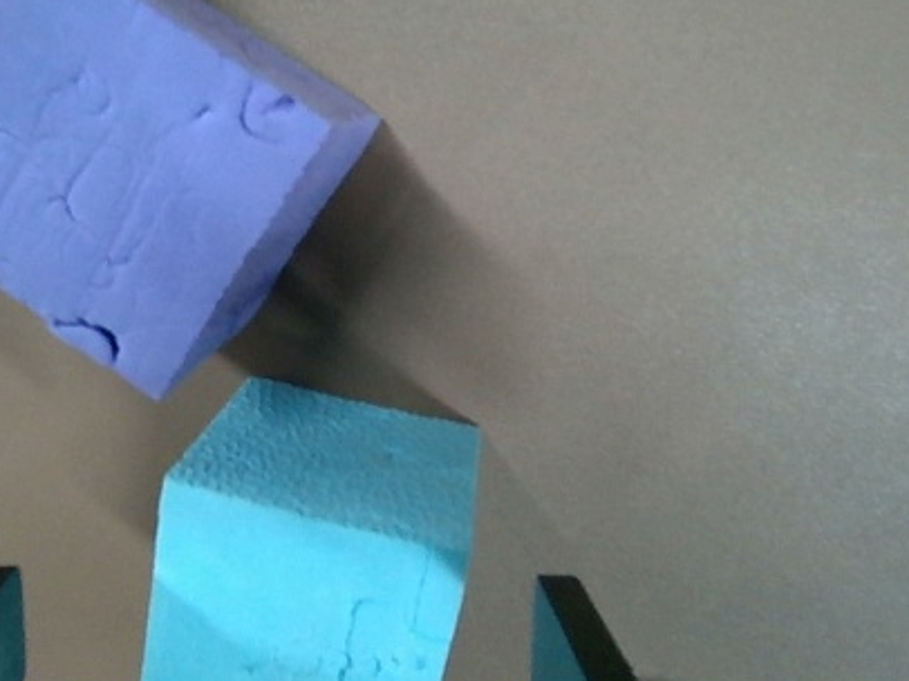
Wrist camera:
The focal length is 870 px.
finger-to-light blue block seen at (310, 621) gap	0.6 cm.
